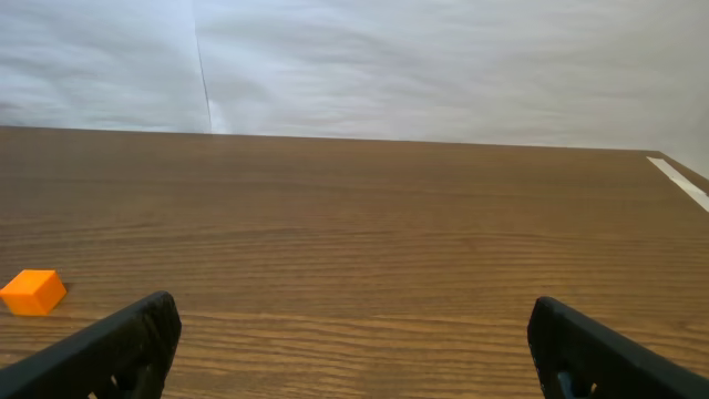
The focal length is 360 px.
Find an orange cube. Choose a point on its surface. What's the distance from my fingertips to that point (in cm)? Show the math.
Where the fingertips would meet: pixel (353, 314), depth: about 9.9 cm
Orange cube: pixel (32, 293), depth: about 28.7 cm
Ahead = object depth - fingertip depth = 28.7 - 9.9 = 18.8 cm
Right of the fingertips: about -25.5 cm
Down from the fingertips: about 4.1 cm
Total distance = sqrt(ahead^2 + right^2 + down^2) = sqrt(18.8^2 + (-25.5)^2 + 4.1^2) = 31.9 cm
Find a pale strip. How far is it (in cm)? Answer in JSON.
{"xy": [677, 181], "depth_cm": 55.9}
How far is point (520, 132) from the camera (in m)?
0.637
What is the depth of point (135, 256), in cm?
36.5
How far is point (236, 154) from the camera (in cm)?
56.9
